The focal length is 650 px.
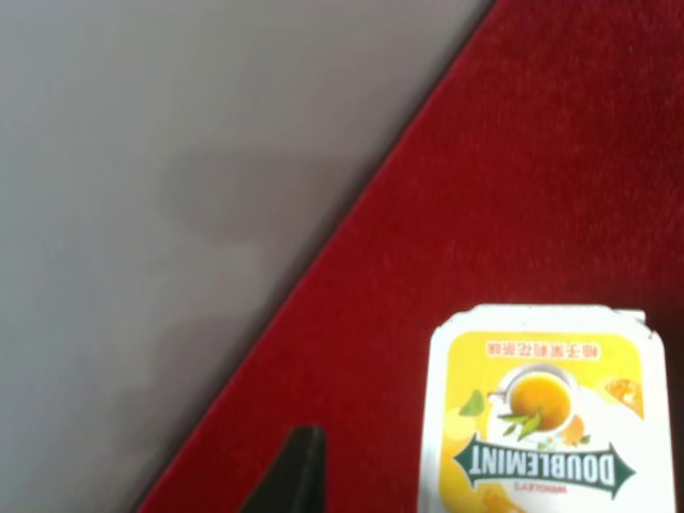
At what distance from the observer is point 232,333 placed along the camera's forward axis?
240mm

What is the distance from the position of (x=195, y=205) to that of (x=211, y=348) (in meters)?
0.056

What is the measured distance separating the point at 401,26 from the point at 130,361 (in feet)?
0.509

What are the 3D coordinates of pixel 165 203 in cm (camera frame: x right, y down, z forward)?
(-5.6, -1.7, 20.8)

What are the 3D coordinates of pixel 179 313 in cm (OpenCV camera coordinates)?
(-5.6, 2.0, 22.6)

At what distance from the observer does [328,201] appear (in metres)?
0.248

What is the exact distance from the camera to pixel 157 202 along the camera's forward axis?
0.676 feet

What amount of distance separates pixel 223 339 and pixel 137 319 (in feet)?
0.113

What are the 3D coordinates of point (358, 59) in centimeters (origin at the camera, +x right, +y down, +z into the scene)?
(0.6, -7.1, 23.6)

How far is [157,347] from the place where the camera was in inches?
8.85

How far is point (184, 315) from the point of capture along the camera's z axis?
0.746 feet

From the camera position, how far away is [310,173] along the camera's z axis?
0.239 meters

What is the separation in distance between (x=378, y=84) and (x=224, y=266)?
0.089 m

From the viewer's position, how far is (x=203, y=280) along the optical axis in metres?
0.227

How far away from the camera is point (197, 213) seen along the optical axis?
216mm

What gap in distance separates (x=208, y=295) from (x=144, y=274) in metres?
0.026

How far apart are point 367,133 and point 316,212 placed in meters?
0.036

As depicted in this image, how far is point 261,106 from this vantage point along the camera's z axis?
0.217 meters
